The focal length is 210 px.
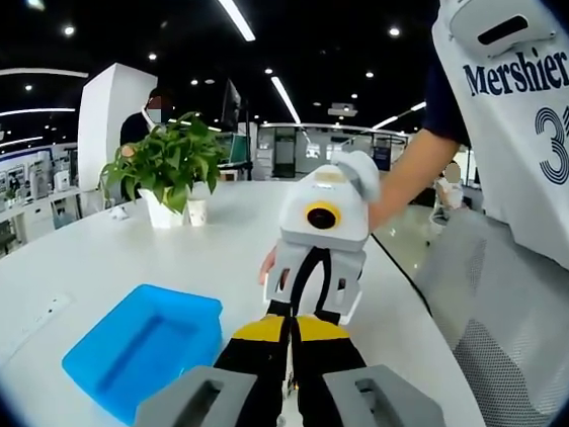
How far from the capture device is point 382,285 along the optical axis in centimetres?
32.7

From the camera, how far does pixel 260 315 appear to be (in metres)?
0.26

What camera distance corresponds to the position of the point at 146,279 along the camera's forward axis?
12.46 inches

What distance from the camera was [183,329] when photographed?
8.64 inches

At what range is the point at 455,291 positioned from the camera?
0.22 metres

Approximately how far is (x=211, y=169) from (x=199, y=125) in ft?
0.49

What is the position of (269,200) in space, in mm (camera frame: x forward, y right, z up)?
(999, -69, 60)

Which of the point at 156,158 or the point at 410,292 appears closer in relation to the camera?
the point at 410,292

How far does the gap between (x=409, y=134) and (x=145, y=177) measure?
6.45m

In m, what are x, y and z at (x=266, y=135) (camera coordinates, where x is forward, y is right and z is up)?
(5.217, -0.457, 2.014)

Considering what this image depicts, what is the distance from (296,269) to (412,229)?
11.363ft

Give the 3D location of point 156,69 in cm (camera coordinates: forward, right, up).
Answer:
(248.2, -214.7, 243.4)

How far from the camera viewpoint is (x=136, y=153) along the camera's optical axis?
1.502 ft

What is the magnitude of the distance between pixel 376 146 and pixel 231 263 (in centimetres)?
571.0

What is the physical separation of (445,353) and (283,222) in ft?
0.84

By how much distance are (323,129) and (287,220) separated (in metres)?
5.52

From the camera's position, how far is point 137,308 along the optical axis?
20.1 cm

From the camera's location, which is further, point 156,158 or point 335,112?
point 335,112

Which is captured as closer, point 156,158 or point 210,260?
point 210,260

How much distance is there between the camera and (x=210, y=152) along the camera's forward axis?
0.56 meters

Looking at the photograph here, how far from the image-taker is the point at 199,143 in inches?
21.91

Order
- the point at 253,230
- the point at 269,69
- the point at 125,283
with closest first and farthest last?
the point at 125,283 → the point at 253,230 → the point at 269,69

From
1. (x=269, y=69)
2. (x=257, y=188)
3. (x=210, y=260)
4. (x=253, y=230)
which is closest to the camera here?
(x=210, y=260)
